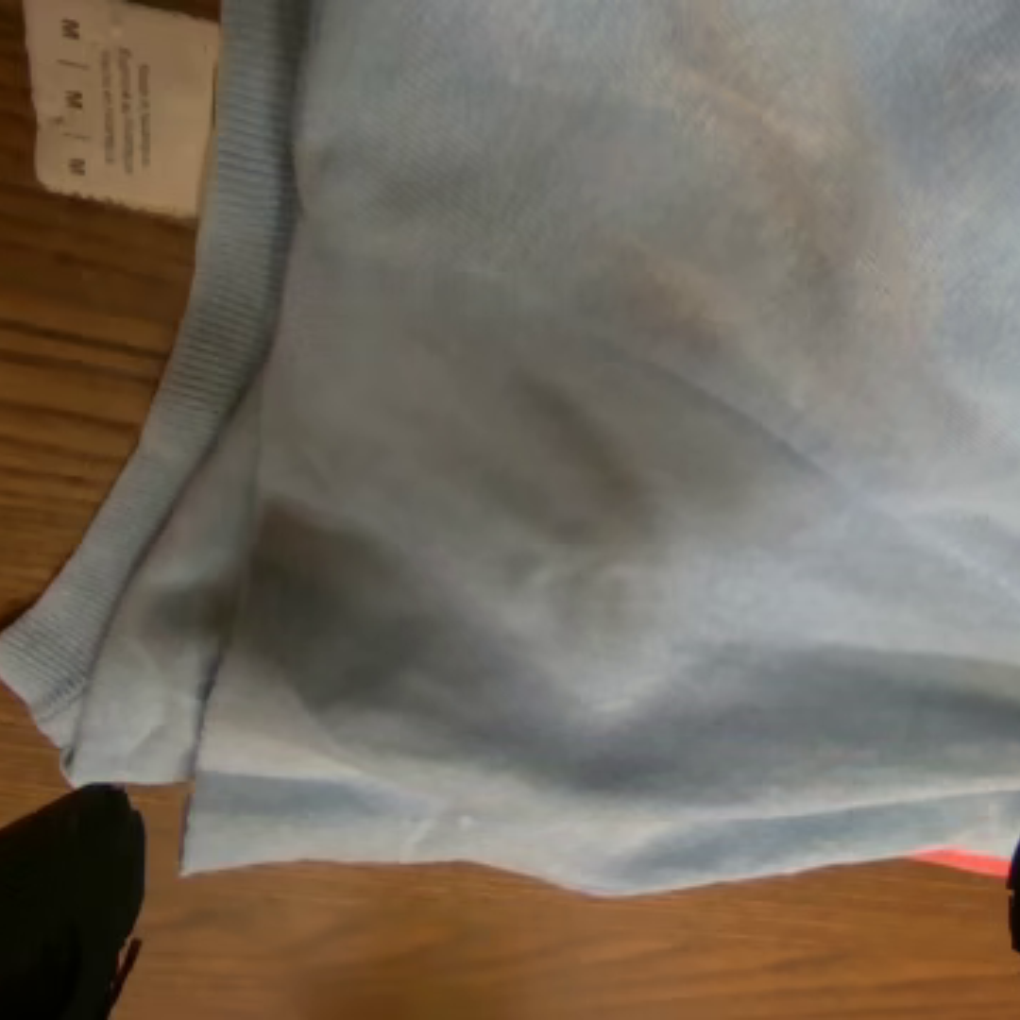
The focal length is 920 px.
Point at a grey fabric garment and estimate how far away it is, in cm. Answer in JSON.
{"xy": [823, 491], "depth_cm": 17.1}
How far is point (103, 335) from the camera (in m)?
0.144
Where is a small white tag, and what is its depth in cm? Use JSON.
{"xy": [117, 55], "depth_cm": 12.1}
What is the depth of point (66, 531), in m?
0.165
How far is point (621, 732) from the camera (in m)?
0.206
